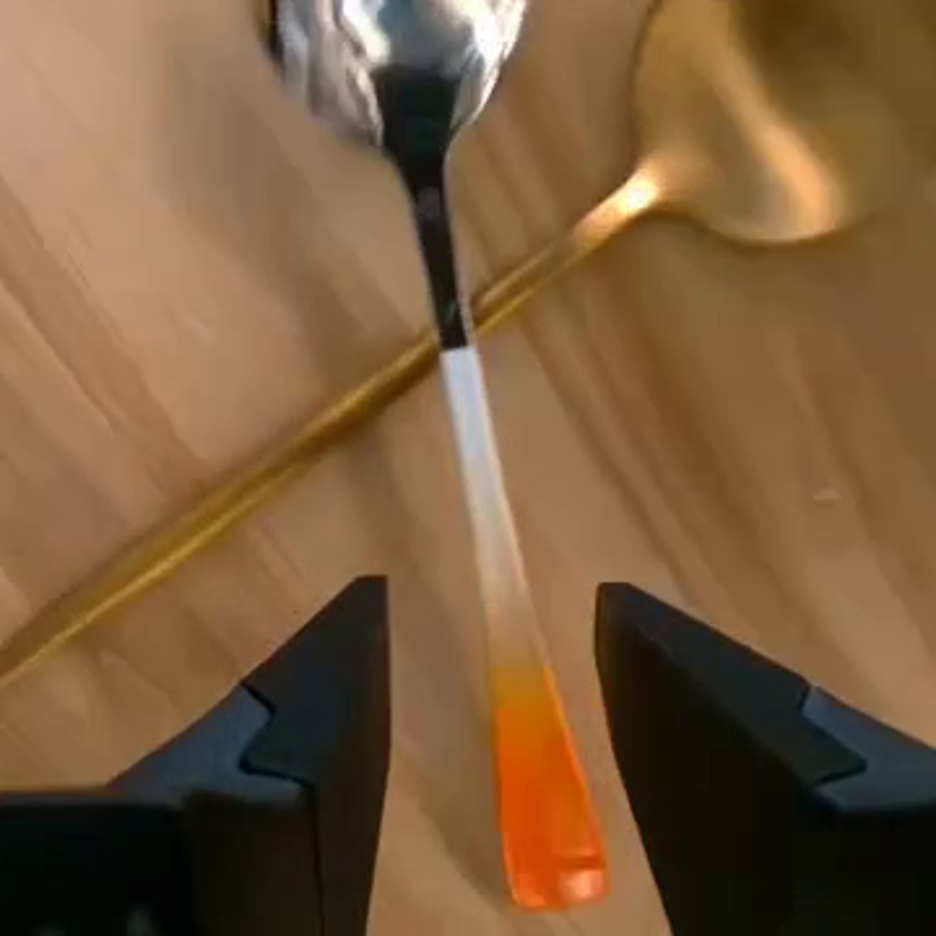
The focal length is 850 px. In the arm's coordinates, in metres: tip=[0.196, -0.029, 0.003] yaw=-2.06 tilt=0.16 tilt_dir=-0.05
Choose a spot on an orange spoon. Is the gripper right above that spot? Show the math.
Orange spoon: at (542, 781)
Spot straight below the gripper: (514, 580)
Error right in the image ≈ 0.004 m
Error up in the image ≈ -0.032 m
Image right, in the arm's axes = (cos(yaw), sin(yaw)) = (cos(-2.06), sin(-2.06)) = (-0.470, -0.883)
Image up, in the arm's axes = (-sin(yaw), cos(yaw)) = (0.883, -0.470)
Move = error right · image right + error up · image up = 0.004 · (-0.470, -0.883) + (-0.032) · (0.883, -0.470) = (-0.030, 0.012) m
Goal = tip + move = (0.196, -0.029) + (-0.030, 0.012) = (0.166, -0.017) m
Length of the move = √((-0.030)² + 0.012²) = 0.032 m
Lined up (within 0.02 m)? 0.032 ≥ 0.02, so no
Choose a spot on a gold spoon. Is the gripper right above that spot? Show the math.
Gold spoon: at (802, 110)
Spot straight below the gripper: (514, 580)
Error right in the image ≈ 0.035 m
Error up in the image ≈ 0.063 m
Image right, in the arm's axes = (cos(yaw), sin(yaw)) = (cos(-2.06), sin(-2.06)) = (-0.470, -0.883)
Image up, in the arm's axes = (-sin(yaw), cos(yaw)) = (0.883, -0.470)
Move = error right · image right + error up · image up = 0.035 · (-0.470, -0.883) + 0.063 · (0.883, -0.470) = (0.039, -0.061) m
Goal = tip + move = (0.196, -0.029) + (0.039, -0.061) = (0.235, -0.090) m
Length of the move = √(0.039² + (-0.061)²) = 0.072 m
Lined up (within 0.02 m)? 0.072 ≥ 0.02, so no
